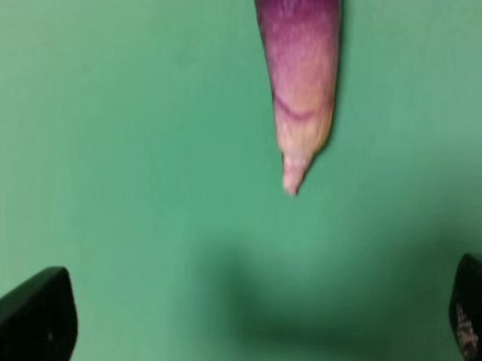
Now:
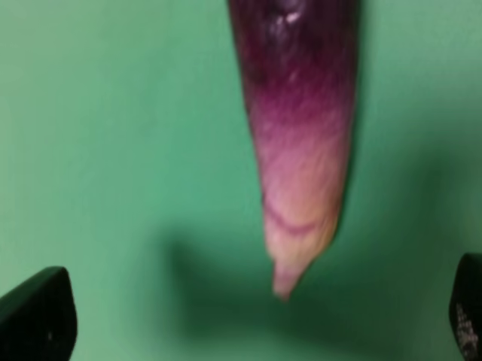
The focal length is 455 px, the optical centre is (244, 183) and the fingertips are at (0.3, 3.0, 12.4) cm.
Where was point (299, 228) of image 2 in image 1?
[302, 115]
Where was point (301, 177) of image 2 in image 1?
[302, 68]
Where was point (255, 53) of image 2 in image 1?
out of view
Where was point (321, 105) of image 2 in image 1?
[314, 7]
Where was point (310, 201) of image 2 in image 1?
[309, 90]
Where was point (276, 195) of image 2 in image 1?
[283, 88]
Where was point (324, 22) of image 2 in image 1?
out of view
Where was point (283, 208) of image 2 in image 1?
[289, 98]
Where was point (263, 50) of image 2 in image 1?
out of view
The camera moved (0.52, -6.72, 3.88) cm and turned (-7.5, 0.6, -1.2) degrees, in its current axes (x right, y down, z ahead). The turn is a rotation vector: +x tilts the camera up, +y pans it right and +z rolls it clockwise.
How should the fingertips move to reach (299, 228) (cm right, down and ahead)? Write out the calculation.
Same point in image 1: (302, 115)
Lens distortion: small
With the camera's turn undone = (302, 115) rotated by (7.5, -0.6, 1.2) degrees = (301, 54)
Shift in y = 54 - 228 = -174 px
Pixels from centre = 54 - 183 = -129 px
Depth = (focal length * move down - pixels from centre * move ahead) / shift = (455 * (-6.72) - (-129) * 3.88) / (-174) = (-3057.6 - (-500.52)) / (-174) = -2557.08 / (-174) = 14.7 cm
Right of the camera = (x - centre x) * depth / focal length = (299 - 244) * 14.7 / 455 = 1.8 cm
Down from the camera = (y - centre y) * depth / focal length = (228 - 183) * 14.7 / 455 = 1.5 cm
Offset = (right, down, depth) - fingertips = (1.8, 1.5, 14.7) - (0.3, 3.0, 12.4) = (1.5, -1.5, 2.3) cm
Would the fingertips close on that exact spot? no
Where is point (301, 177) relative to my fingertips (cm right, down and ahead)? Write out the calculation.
Same point in image 1: (302, 68)
Lens distortion: small
With the camera's turn undone = (302, 68) rotated by (7.5, -0.6, 1.2) degrees = (303, 4)
Shift in y = 4 - 177 = -173 px
Pixels from centre = 4 - 183 = -179 px
Depth = (focal length * move down - pixels from centre * move ahead) / shift = (455 * (-6.72) - (-179) * 3.88) / (-173) = (-3057.6 - (-694.52)) / (-173) = -2363.08 / (-173) = 13.7 cm
Right of the camera = (x - centre x) * depth / focal length = (301 - 244) * 13.7 / 455 = 1.7 cm
Down from the camera = (y - centre y) * depth / focal length = (177 - 183) * 13.7 / 455 = -0.2 cm
Offset = (right, down, depth) - fingertips = (1.7, -0.2, 13.7) - (0.3, 3.0, 12.4) = (1.4, -3.2, 1.3) cm
Would the fingertips close on that exact spot? no
